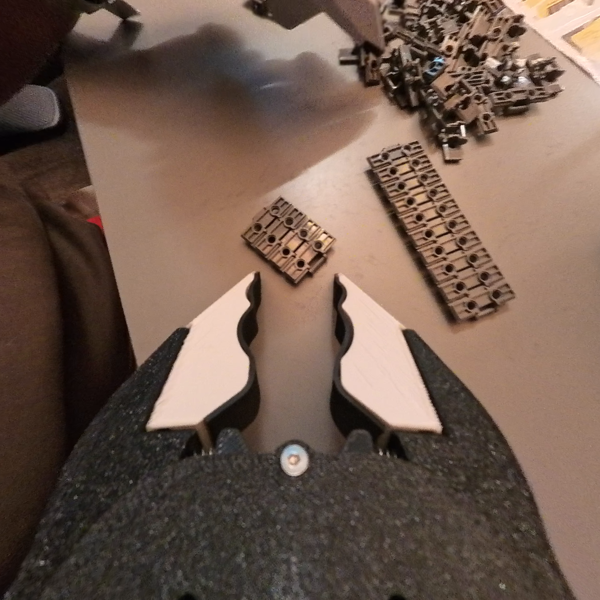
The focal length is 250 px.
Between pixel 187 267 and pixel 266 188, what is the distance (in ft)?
0.25

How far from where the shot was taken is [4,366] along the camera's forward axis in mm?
128

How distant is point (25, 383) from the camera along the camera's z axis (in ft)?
0.43

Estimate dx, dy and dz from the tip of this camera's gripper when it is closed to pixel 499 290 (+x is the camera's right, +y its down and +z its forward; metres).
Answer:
(0.114, 0.009, -0.009)

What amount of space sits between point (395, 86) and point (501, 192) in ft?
0.36

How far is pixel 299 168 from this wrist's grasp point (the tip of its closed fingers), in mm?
81

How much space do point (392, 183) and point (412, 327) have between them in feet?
0.30

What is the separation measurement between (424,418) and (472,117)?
207mm

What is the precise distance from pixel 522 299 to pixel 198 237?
0.671 feet

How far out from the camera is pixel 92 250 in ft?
0.68

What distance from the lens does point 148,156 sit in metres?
0.18

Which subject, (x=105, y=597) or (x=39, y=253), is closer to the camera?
(x=105, y=597)

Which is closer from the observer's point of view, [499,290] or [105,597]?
[105,597]

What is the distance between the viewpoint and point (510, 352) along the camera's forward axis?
0.14m

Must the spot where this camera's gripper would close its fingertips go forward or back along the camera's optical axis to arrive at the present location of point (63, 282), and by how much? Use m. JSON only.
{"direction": "forward", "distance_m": 0.026}

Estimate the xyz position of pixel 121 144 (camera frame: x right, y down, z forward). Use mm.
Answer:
(-131, -114, 185)

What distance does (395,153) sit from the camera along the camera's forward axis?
6.69 inches

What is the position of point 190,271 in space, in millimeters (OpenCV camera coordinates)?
(-70, -18, 161)

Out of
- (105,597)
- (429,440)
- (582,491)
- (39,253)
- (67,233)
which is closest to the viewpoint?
(105,597)

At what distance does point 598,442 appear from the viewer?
132mm

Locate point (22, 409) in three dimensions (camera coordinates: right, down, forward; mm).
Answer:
(-141, 56, 128)

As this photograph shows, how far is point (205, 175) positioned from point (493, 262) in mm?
195

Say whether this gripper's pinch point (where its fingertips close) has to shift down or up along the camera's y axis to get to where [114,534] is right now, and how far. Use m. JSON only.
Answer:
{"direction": "down", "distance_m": 0.054}

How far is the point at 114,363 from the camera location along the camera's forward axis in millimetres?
199

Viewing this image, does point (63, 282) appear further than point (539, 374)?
Yes

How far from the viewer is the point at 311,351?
0.15 meters

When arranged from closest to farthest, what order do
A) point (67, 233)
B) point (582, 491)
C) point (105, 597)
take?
point (105, 597) < point (582, 491) < point (67, 233)
